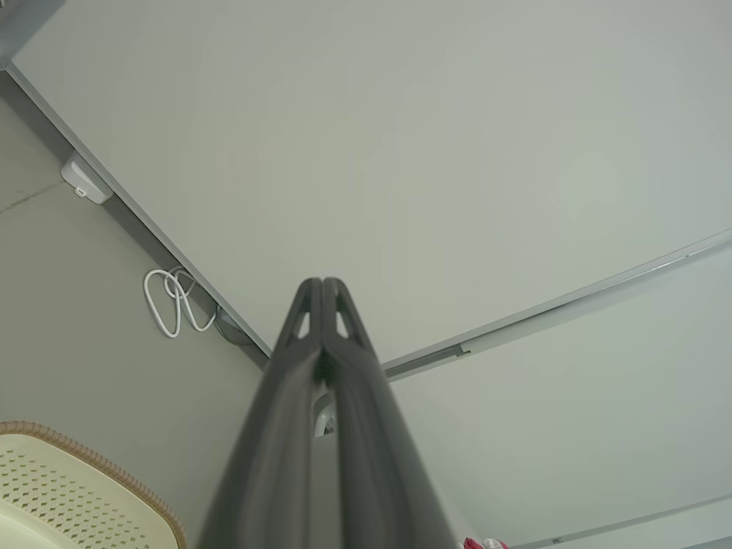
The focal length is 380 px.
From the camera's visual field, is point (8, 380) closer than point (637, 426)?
Yes

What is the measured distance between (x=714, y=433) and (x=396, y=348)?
1.022 m

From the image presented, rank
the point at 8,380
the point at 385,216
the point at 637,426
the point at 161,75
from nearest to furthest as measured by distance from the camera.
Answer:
the point at 8,380
the point at 161,75
the point at 385,216
the point at 637,426

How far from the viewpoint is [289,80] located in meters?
0.589

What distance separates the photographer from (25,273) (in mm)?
515

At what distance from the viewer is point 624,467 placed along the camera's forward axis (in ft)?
4.048

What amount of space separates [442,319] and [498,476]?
0.711m

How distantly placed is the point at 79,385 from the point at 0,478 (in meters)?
0.187

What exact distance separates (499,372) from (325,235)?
58.3cm

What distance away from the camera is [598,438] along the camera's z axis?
1.147 meters

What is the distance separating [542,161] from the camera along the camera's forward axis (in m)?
0.687

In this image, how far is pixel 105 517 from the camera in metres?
0.409

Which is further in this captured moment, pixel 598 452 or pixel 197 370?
pixel 598 452

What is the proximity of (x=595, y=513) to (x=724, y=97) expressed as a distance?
141.5 cm

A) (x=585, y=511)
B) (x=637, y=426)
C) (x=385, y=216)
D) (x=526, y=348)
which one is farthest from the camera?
(x=585, y=511)

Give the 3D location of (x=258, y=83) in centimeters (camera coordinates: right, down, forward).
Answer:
(-17.6, -31.7, 58.8)

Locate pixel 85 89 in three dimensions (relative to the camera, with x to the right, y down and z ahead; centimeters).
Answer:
(-47.7, -31.7, 57.1)

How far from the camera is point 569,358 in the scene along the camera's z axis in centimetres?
96.2

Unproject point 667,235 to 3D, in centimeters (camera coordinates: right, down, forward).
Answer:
(61.0, -7.8, 78.3)

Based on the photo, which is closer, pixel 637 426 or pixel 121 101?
pixel 121 101

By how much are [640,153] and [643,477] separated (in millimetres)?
1140

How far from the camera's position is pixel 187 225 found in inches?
28.37

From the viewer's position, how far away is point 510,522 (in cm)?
142.3
